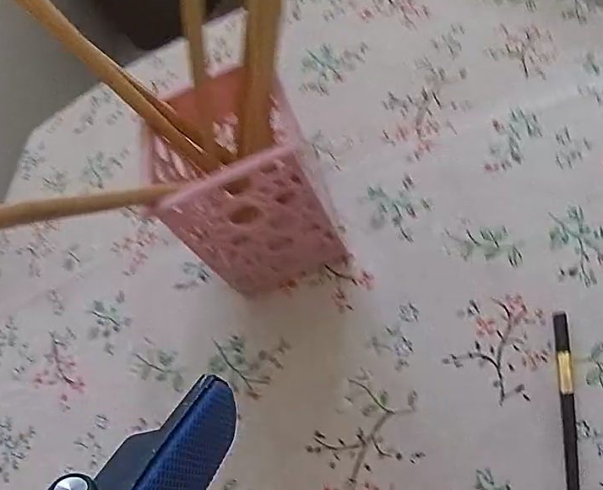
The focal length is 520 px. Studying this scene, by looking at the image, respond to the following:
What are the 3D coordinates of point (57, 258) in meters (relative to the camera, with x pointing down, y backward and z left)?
(0.010, -0.371, 0.191)

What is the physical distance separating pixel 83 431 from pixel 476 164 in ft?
0.962

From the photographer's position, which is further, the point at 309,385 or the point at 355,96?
the point at 355,96

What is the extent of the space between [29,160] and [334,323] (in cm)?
34.7

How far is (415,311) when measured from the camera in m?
0.261

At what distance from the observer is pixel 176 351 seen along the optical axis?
29.8 cm

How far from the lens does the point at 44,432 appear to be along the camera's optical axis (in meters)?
0.305

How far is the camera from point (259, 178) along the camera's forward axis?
220mm

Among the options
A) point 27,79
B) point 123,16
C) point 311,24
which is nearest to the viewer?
point 311,24

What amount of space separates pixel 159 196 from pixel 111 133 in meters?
0.227

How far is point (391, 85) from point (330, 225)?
12.9cm

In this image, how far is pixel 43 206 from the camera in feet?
0.552

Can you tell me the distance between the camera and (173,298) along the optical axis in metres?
0.315

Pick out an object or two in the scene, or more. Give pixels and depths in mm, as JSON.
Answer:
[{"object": "tabletop", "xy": [450, 159], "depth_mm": 296}, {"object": "pink perforated holder", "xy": [264, 235], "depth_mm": 255}]

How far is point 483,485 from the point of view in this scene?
0.210m

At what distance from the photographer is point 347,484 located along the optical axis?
23.2cm

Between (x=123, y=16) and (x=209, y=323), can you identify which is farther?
(x=123, y=16)

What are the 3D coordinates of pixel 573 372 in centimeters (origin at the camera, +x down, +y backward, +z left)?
(6.2, -21.8, -12.6)
